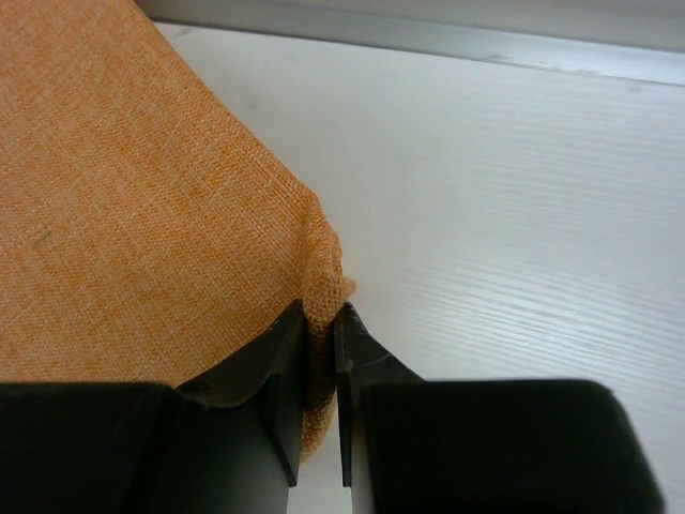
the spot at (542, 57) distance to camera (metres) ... 0.235
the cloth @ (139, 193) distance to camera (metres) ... 0.226
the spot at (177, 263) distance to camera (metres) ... 0.212
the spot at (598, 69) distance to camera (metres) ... 0.230
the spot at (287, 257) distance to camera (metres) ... 0.189
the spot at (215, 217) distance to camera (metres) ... 0.210
